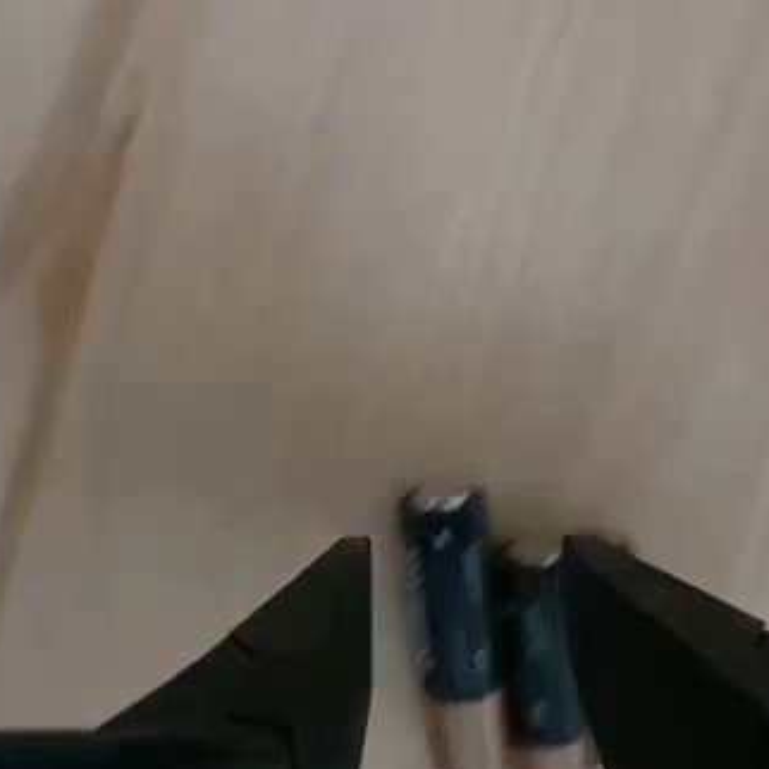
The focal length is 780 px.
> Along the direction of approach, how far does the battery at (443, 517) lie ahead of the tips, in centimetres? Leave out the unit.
1.0
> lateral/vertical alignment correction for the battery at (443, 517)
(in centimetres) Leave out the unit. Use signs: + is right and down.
-0.3, -0.3
